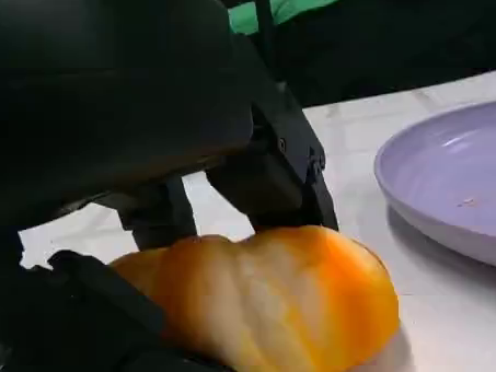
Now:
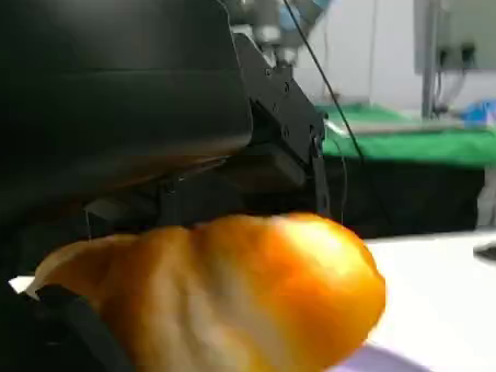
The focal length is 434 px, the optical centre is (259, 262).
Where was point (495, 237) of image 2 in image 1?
out of view
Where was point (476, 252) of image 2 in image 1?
out of view
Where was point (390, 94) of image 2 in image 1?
out of view
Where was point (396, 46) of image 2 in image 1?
out of view
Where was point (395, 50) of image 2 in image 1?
out of view
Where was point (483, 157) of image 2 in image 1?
out of view
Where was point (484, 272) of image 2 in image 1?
out of view
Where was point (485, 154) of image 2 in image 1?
out of view
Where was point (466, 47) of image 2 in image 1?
out of view
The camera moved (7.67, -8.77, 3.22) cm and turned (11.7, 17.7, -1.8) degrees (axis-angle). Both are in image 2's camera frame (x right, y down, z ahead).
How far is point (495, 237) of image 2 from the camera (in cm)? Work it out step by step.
Match in image 1: out of view, so can't triangulate
Depth by eye ~ 53.8 cm
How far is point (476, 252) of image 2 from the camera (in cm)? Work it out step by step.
Match in image 1: out of view, so can't triangulate
Depth by eye ~ 49.5 cm
